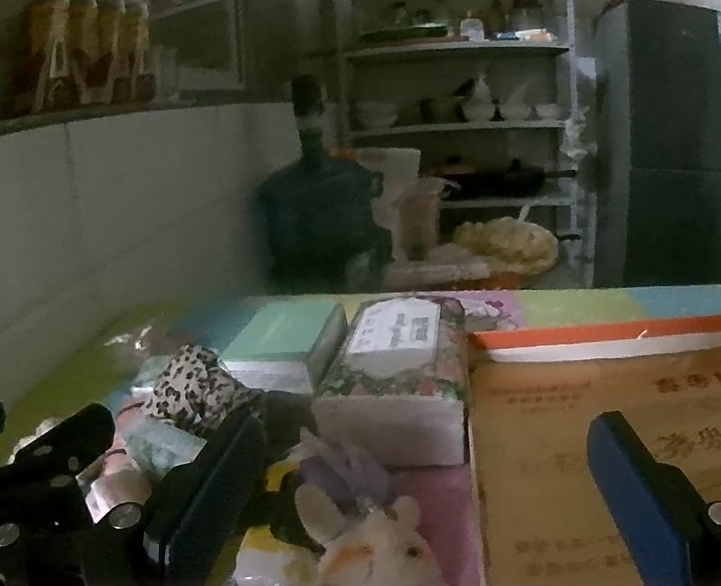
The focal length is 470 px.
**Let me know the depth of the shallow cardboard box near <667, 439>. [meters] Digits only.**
0.241

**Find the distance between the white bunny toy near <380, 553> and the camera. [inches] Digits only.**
6.9

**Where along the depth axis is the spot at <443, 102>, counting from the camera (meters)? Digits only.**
1.963

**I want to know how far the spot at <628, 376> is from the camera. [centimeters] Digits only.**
31.2

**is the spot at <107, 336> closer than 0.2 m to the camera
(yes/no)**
No

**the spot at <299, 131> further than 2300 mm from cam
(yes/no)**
No

